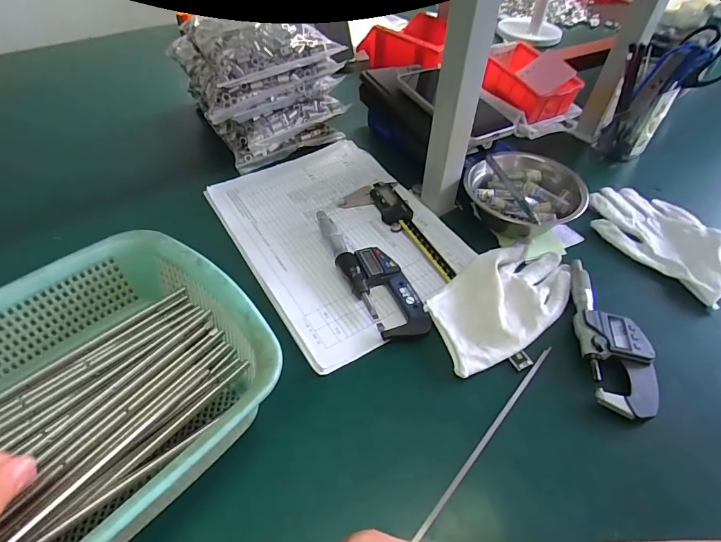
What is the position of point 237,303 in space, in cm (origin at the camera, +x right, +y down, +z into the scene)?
(-9.4, 2.5, 32.3)

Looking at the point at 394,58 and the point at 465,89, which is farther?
the point at 394,58

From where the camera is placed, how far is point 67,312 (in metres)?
0.37

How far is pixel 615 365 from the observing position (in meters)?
0.36

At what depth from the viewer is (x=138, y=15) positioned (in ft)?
3.12

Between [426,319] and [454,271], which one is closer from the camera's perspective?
[426,319]

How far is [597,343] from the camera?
36.0 centimetres

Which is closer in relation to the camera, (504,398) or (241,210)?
(504,398)

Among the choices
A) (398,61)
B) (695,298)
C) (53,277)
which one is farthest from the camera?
(398,61)

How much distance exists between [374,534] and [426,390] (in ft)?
0.41

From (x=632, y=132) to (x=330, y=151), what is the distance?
385mm

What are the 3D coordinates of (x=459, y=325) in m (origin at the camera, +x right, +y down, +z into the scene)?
(0.091, 0.050, 0.388)

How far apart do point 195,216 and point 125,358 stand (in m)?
0.27

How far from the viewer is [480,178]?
0.50 meters

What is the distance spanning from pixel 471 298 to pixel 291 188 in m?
0.27

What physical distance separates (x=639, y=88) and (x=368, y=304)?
0.43 meters

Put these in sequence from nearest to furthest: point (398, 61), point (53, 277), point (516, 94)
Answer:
point (53, 277)
point (516, 94)
point (398, 61)

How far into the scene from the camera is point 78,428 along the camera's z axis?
0.30m

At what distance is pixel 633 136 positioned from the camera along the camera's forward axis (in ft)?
1.76

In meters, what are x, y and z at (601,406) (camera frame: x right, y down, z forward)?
(0.194, 0.109, 0.341)

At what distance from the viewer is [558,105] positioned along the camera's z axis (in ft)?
1.98

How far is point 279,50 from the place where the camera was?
481 mm

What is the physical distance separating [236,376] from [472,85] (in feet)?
1.06
